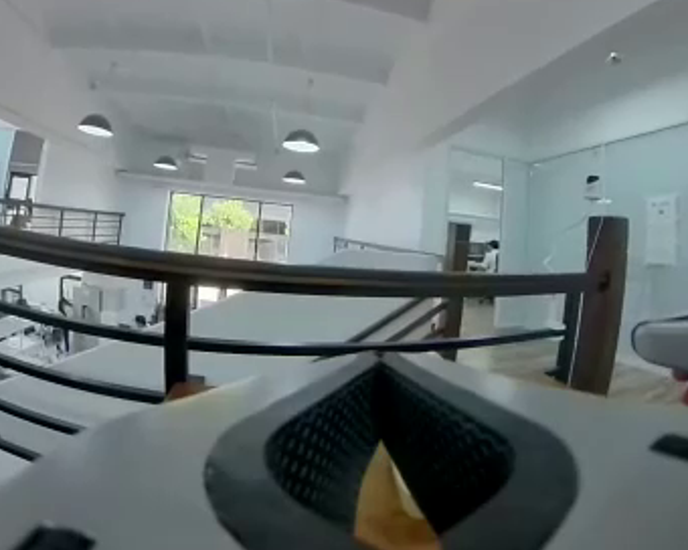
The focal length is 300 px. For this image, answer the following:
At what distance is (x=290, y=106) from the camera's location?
4.975 meters

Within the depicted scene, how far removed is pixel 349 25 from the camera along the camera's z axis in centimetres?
305.2

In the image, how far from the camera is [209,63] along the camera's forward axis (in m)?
3.858

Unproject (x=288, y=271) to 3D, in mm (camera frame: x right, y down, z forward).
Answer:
(-147, -6, 813)

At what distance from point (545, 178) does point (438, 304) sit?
258.9cm

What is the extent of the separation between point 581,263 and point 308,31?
465.8cm

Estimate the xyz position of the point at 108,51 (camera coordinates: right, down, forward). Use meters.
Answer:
(-3.804, -3.166, 3.299)

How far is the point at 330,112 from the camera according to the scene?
5168 millimetres

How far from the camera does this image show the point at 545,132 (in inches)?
127.85

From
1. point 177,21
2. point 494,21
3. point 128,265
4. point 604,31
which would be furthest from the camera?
point 177,21

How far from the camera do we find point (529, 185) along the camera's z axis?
3.785 metres

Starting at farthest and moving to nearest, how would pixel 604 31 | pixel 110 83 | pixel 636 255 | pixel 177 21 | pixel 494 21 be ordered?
pixel 110 83, pixel 177 21, pixel 636 255, pixel 494 21, pixel 604 31

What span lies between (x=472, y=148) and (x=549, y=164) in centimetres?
114.0

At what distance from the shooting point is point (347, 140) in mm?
5867

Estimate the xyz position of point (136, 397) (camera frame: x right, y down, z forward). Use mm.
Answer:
(-591, 373, 806)

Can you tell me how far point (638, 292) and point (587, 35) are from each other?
271.4 cm

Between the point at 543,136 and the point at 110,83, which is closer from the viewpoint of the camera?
the point at 543,136

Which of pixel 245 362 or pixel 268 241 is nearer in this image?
pixel 245 362

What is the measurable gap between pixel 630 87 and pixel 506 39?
1.879 meters

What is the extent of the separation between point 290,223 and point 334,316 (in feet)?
12.192

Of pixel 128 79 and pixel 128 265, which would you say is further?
pixel 128 79

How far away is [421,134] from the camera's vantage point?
2.975 m

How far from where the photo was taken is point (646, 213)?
2176mm
